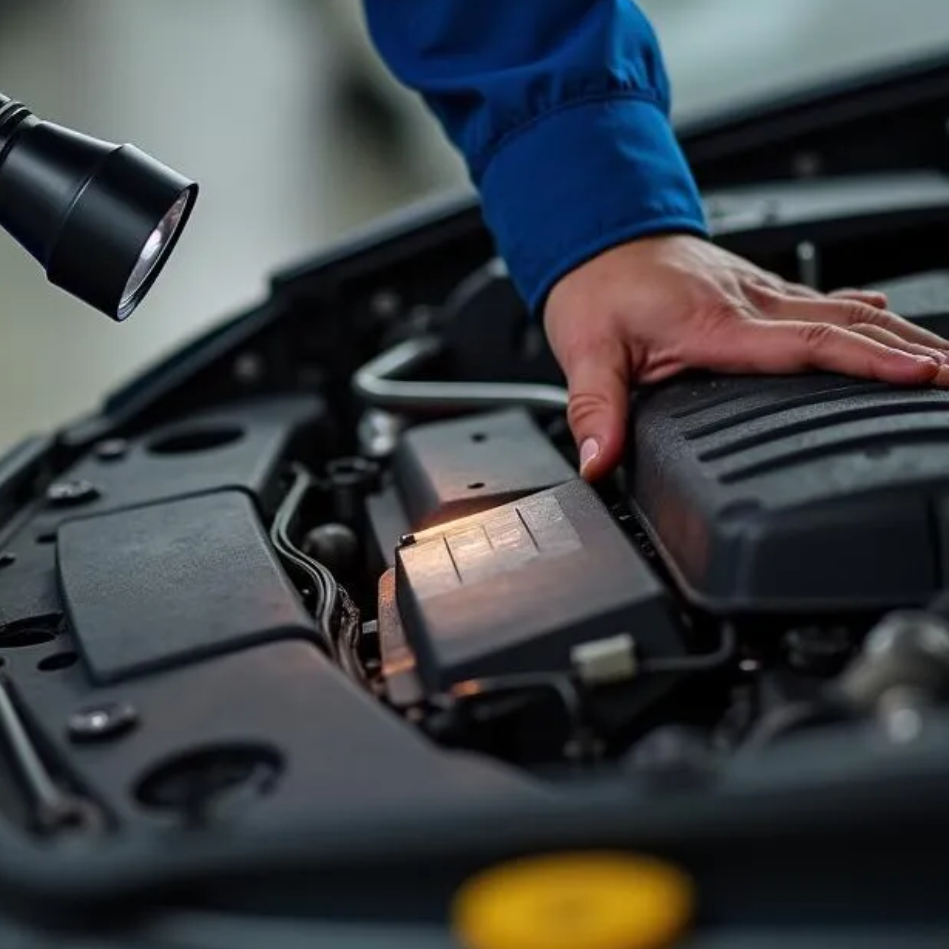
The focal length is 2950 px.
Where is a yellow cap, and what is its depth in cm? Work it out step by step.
Pixel: (571, 918)
Edge pixels: (454, 928), (692, 906)
Size in the image = √((692 − 454)² + (928 − 906)²) = 239 px
Physical size ≈ 7.3 cm
Distance from the camera = focal length × physical size / size in the image = 2950 × 7.3 / 239 = 90.1 cm
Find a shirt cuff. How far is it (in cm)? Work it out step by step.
Pixel: (585, 189)
Edge pixels: (493, 232), (679, 144)
Size in the image = √((679 − 493)² + (232 − 144)²) = 206 px
Physical size ≈ 9.4 cm
Distance from the camera = focal length × physical size / size in the image = 2950 × 9.4 / 206 = 134.6 cm
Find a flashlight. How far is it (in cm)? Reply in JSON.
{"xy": [37, 178], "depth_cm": 116.4}
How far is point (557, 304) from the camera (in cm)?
132.7
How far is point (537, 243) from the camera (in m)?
1.337
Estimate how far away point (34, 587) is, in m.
1.246
